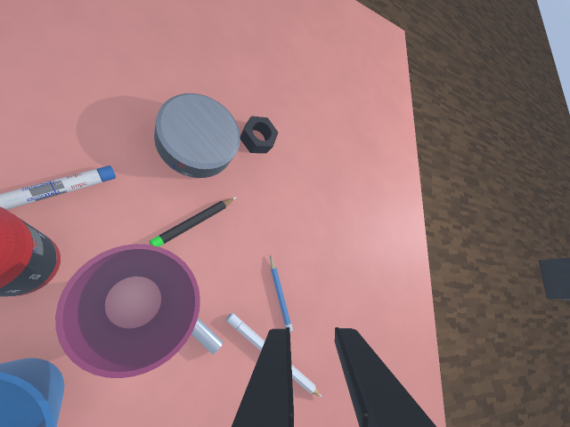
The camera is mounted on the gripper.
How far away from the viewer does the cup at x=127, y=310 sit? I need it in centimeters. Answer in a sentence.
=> Looking through the camera, the cup at x=127, y=310 is about 25.1 cm away.
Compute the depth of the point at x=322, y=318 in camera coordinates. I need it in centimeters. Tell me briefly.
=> The camera depth at the point at x=322, y=318 is 34.3 cm.
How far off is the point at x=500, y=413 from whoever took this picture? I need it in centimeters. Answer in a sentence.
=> The point at x=500, y=413 appears at a camera distance of 167.9 cm.
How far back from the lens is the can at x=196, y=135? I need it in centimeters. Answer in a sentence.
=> Seen from the camera, the can at x=196, y=135 lies at a depth of 28.7 cm.
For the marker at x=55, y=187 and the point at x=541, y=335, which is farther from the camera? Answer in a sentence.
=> In this photo, of the marker at x=55, y=187 and the point at x=541, y=335, the more distant one is the point at x=541, y=335.
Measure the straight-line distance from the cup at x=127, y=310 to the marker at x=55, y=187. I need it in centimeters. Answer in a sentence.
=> The cup at x=127, y=310 and the marker at x=55, y=187 sit about 12.2 cm from each other.
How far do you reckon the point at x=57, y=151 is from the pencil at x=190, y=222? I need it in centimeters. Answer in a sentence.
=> The actual distance between the point at x=57, y=151 and the pencil at x=190, y=222 is close to 13.2 cm.
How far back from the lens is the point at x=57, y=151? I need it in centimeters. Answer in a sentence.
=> Measured from the camera, the point at x=57, y=151 is 25.9 cm away.
